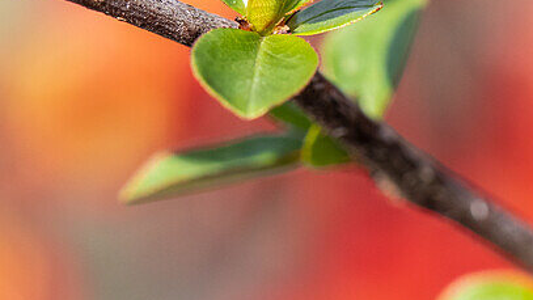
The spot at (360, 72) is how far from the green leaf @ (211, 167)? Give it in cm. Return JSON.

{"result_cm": 1.8}

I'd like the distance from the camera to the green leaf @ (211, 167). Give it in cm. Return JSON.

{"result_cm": 11.9}

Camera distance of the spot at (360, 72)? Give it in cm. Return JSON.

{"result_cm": 13.0}

